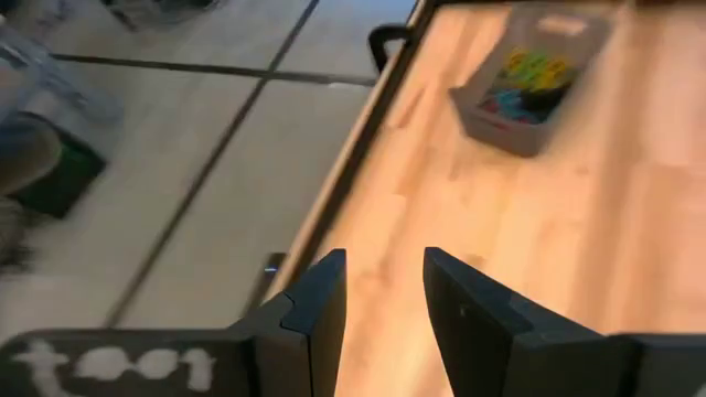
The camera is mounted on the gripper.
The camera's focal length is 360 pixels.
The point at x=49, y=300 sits 201.0 cm from the camera.
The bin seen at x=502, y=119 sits 45.0 cm from the camera.
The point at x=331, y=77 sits 201.4 cm from the camera.
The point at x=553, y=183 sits 45.6 cm from the camera.
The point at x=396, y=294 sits 46.1 cm from the camera.
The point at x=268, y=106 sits 208.2 cm from the camera.
